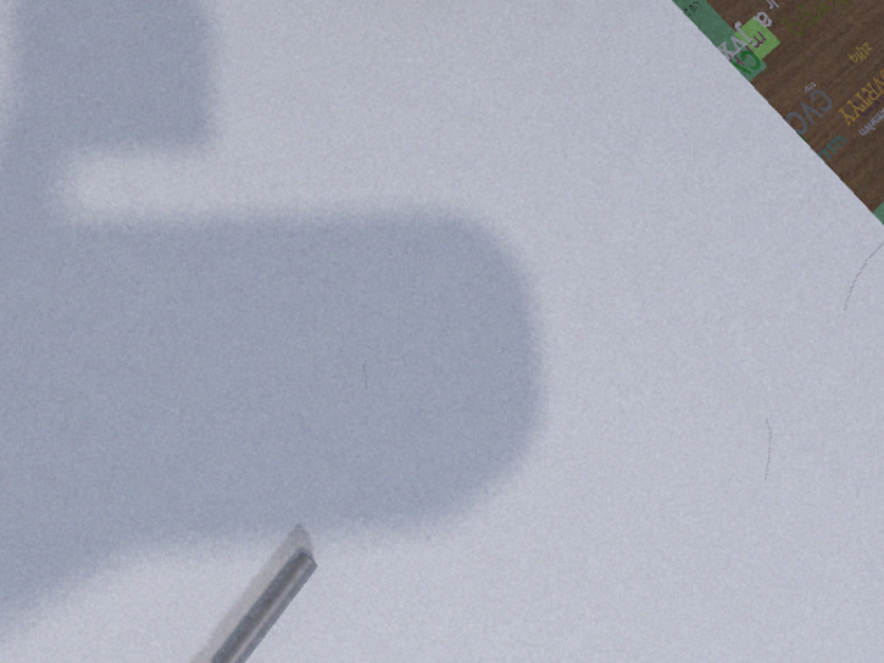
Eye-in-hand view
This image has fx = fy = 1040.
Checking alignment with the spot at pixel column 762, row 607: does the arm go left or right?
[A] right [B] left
A
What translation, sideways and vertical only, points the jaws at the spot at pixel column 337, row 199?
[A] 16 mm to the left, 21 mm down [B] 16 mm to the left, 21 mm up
B
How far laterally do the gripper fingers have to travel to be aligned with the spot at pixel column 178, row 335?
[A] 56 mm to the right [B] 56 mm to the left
B
